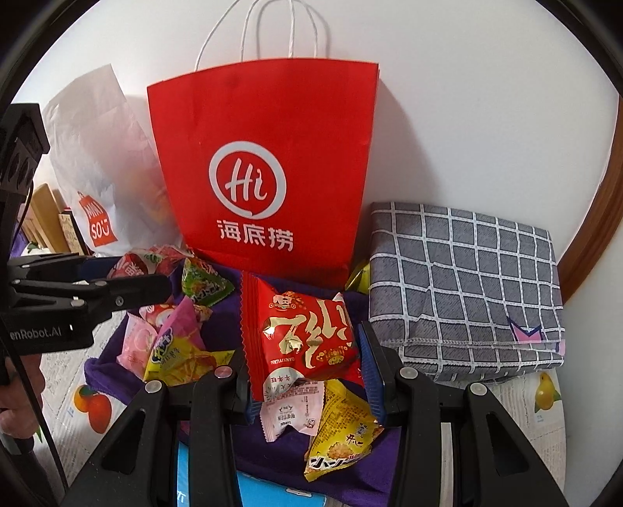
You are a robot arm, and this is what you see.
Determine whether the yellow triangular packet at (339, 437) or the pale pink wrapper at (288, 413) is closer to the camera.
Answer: The yellow triangular packet.
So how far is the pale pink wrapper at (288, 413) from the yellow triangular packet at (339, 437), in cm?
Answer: 5.2 centimeters.
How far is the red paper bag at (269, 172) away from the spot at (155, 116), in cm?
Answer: 14.5 centimeters.
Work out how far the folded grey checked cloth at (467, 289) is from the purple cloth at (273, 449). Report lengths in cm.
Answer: 28.0 centimeters.
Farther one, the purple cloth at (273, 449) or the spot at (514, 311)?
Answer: The spot at (514, 311).
